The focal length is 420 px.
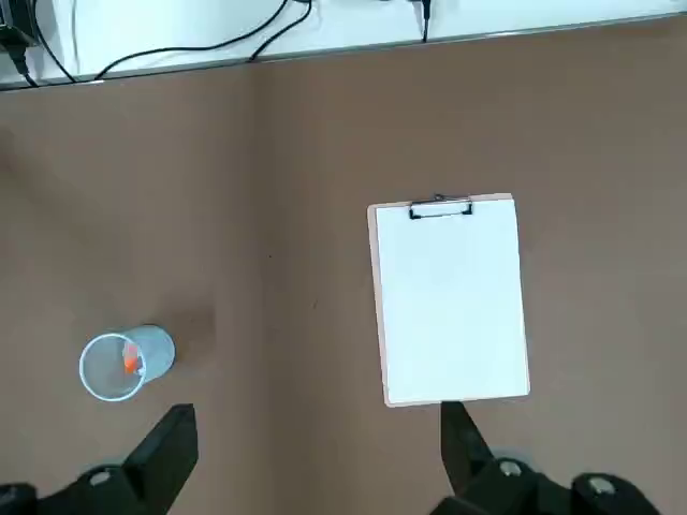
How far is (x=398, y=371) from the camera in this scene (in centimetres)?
63.2

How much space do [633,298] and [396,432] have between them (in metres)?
0.416

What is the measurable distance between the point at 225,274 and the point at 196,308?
0.228 feet

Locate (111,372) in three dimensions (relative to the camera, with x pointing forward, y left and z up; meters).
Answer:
(0.582, 0.330, -0.160)

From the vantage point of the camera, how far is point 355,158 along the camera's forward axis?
0.639m

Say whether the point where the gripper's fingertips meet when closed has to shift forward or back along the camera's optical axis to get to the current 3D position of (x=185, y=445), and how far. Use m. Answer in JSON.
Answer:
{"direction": "back", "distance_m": 0.024}

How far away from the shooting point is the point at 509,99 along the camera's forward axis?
637 millimetres

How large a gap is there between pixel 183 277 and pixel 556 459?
2.086 feet

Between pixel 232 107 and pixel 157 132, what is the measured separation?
0.406 ft

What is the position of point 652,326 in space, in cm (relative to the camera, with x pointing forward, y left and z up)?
(62.8, -46.8, -10.3)

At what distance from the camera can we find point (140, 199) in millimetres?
643

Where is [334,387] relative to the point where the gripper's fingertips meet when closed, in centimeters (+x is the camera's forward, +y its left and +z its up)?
(47.8, 0.8, -14.2)

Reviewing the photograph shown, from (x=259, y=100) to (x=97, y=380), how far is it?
46.6 cm

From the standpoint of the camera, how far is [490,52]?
2.097 ft

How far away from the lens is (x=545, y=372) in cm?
62.9

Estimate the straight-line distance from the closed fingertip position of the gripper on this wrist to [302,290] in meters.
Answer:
0.485

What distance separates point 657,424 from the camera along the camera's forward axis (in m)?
0.626

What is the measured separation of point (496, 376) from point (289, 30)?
0.624 meters

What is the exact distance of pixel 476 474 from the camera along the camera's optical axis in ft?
0.334

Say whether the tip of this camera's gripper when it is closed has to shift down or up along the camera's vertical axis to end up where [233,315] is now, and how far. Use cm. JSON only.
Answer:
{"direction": "down", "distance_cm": 3.2}

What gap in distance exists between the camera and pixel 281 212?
2.098 ft

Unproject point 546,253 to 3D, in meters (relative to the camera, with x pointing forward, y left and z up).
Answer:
(0.632, -0.309, 0.009)
